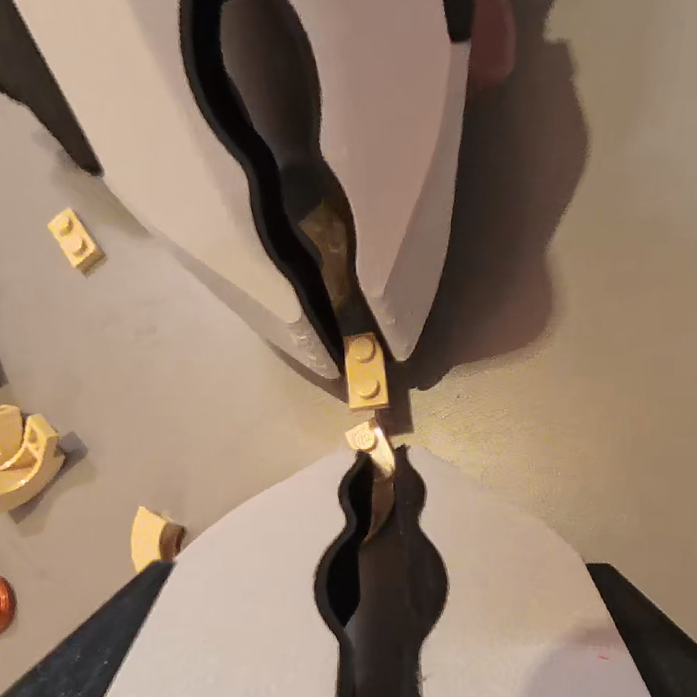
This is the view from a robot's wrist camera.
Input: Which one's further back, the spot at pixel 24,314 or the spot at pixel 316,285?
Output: the spot at pixel 24,314
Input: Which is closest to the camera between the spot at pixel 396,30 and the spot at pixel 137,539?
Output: the spot at pixel 396,30
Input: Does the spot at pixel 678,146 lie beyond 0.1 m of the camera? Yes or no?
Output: yes
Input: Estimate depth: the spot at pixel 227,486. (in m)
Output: 0.156 m
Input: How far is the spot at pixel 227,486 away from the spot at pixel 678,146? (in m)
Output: 0.127 m
